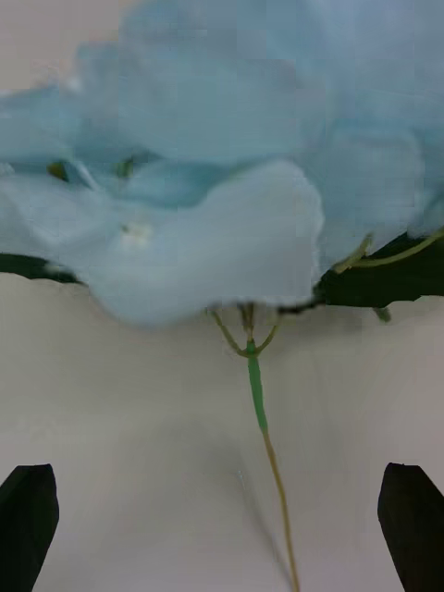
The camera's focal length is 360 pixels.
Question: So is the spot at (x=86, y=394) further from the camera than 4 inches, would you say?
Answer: yes

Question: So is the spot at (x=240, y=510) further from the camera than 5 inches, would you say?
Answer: yes

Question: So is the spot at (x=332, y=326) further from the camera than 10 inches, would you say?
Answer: no

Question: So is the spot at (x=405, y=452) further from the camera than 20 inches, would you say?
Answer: no

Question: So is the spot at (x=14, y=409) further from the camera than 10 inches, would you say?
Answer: no

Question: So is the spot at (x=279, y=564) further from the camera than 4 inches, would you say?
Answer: yes

